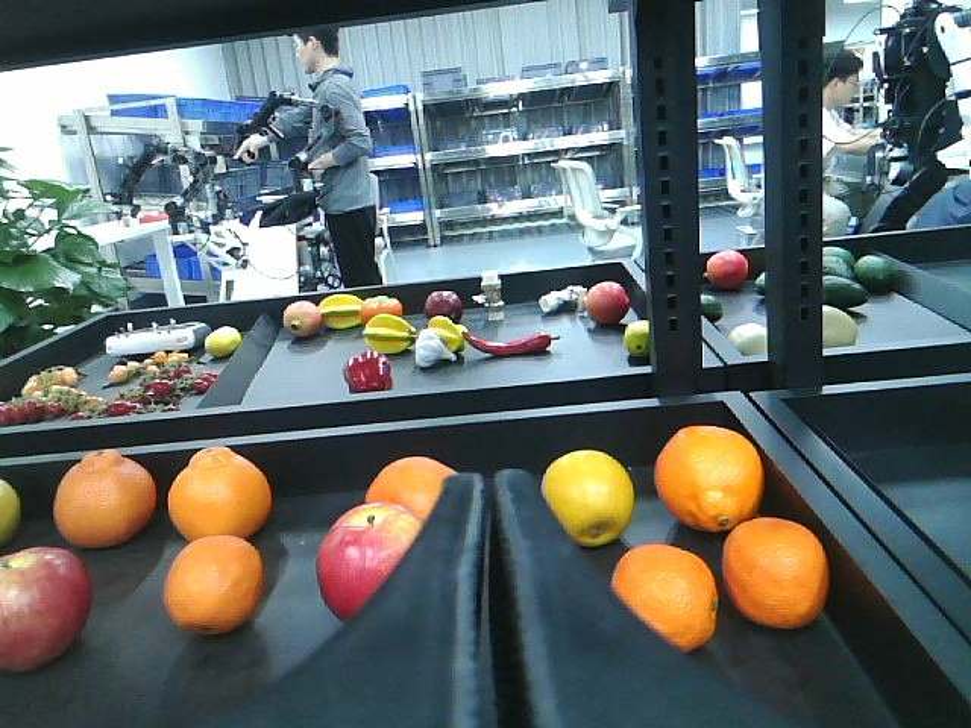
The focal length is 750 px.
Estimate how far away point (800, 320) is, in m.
0.789
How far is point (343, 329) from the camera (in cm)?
156.1
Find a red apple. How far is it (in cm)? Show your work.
Location: (46, 583)
Opposite edges: (46, 548), (46, 662)
Size in pixels = 662 − 548 = 114 px
Real size ≈ 8.7 cm
Depth = focal length × real size / size in pixels = 750 × 8.7 / 114 = 57.2 cm
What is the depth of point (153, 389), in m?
1.216
